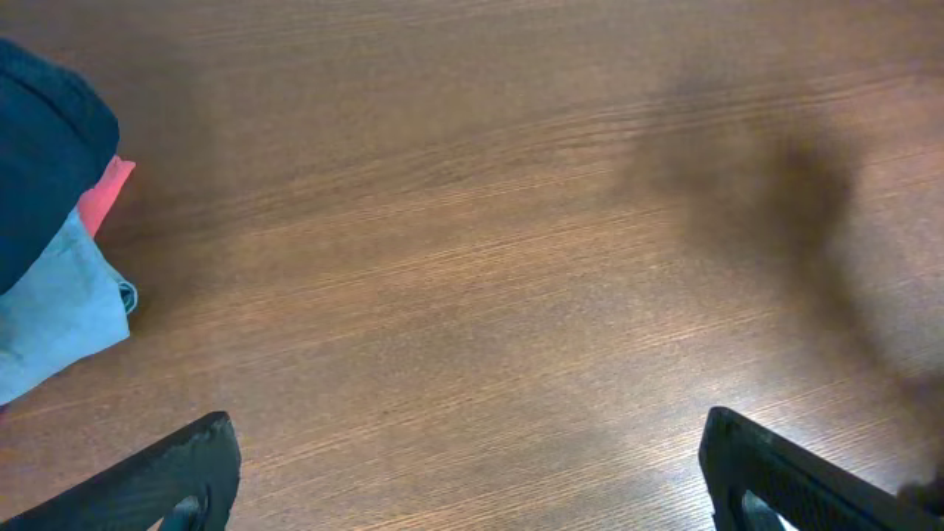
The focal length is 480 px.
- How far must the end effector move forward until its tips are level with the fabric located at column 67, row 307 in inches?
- Roughly 6.3 inches ahead of the tips.
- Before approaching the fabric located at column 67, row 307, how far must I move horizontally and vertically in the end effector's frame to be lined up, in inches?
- It's 9.1 inches to the left and 2.7 inches down.
